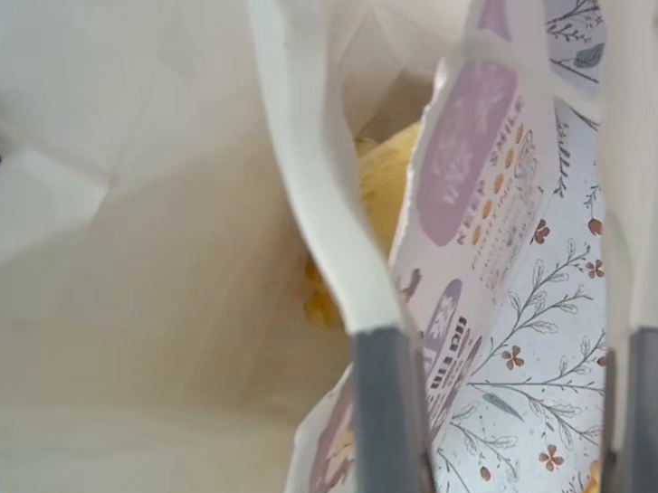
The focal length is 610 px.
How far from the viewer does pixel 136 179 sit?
9.05 inches

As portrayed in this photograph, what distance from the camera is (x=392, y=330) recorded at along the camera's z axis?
0.069 metres

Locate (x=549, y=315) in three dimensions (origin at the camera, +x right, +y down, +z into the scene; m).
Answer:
(0.139, 0.041, 0.366)

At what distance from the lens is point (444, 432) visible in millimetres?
378

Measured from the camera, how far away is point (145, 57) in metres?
0.216

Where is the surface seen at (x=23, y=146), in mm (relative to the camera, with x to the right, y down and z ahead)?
(-77, -25, 201)

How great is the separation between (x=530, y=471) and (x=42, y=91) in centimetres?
29.8

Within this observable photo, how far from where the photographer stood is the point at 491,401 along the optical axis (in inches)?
14.58

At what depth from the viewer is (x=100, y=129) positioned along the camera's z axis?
214 millimetres

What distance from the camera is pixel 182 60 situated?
0.225m

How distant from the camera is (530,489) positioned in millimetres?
349

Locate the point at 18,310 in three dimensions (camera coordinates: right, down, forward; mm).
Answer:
(-84, 18, 214)

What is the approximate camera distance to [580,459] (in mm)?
340
